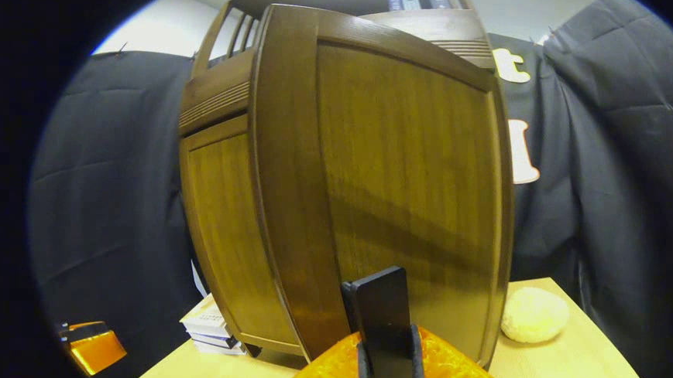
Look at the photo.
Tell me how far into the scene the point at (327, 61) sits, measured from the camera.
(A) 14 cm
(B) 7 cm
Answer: A
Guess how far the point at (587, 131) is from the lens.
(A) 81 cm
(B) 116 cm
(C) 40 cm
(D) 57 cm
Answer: D
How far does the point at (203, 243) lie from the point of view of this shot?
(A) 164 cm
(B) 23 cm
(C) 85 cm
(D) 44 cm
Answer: D
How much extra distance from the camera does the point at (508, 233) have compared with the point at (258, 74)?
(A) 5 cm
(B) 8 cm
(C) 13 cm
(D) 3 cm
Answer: C
